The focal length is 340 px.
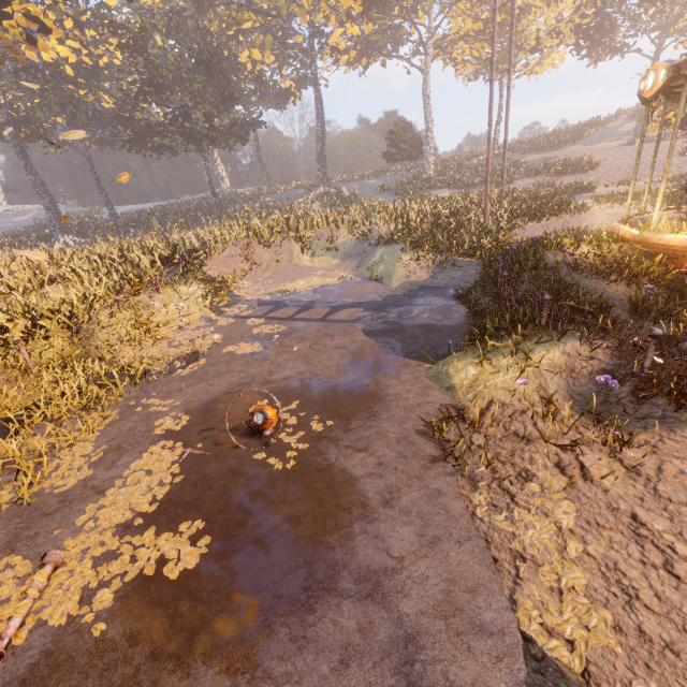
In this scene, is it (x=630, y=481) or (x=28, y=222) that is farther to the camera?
(x=28, y=222)

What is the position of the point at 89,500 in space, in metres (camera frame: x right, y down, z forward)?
(-3.77, 2.33, 5.10)

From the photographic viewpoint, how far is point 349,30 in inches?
1352

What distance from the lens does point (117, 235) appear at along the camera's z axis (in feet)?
118

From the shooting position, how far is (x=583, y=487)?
4.07 meters

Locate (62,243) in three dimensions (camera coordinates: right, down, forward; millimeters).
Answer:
(-30491, -10902, 37312)

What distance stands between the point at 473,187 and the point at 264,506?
3412 cm

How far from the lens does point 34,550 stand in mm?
4418

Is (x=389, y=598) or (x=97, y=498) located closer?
(x=389, y=598)

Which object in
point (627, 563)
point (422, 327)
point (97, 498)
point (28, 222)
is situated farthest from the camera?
point (28, 222)

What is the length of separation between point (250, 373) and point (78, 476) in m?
3.71

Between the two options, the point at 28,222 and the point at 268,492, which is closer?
the point at 268,492

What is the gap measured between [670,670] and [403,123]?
1788 inches

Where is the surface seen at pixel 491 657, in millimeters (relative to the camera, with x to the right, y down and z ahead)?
(1248, 2655, 2904)

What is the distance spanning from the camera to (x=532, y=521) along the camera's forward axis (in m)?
3.81

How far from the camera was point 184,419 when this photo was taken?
6785 millimetres

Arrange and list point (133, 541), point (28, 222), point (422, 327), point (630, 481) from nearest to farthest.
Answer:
1. point (630, 481)
2. point (133, 541)
3. point (422, 327)
4. point (28, 222)

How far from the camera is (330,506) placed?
14.8ft

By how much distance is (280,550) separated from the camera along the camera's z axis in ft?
13.2

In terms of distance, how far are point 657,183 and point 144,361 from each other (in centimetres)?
3046

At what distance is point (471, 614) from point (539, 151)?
164 feet

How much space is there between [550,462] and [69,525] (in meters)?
6.53

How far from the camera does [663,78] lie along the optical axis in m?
7.87
